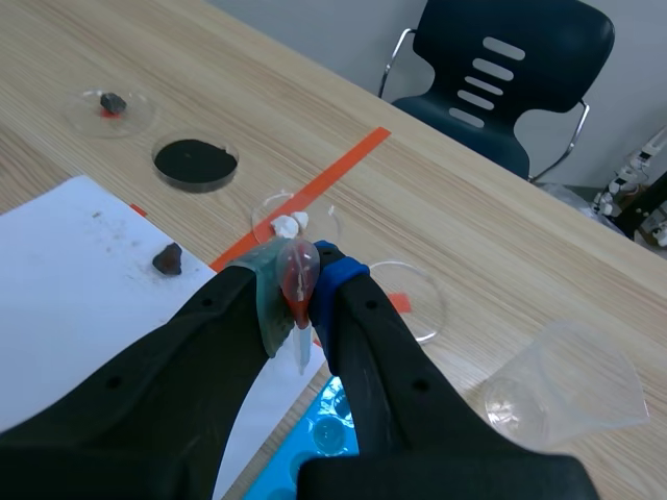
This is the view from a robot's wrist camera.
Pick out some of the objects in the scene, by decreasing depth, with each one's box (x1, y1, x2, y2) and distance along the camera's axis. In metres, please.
dark plastic chair: [379, 0, 615, 181]; 1.029 m
orange tape strip: [209, 127, 391, 272]; 0.479 m
clear petri dish: [63, 88, 156, 139]; 0.451 m
dark rock: [100, 93, 127, 115]; 0.449 m
clear petri dish: [152, 129, 240, 193]; 0.437 m
clear petri dish: [251, 191, 343, 244]; 0.430 m
white stone: [291, 211, 308, 233]; 0.411 m
white stone: [271, 216, 299, 239]; 0.397 m
clear petri dish: [370, 260, 446, 344]; 0.395 m
orange tape strip: [388, 293, 412, 314]; 0.388 m
dark rock: [152, 243, 182, 276]; 0.343 m
white paper sheet: [0, 177, 324, 499]; 0.328 m
clear plastic cup: [483, 322, 649, 450]; 0.310 m
blue plastic tray: [244, 377, 359, 500]; 0.235 m

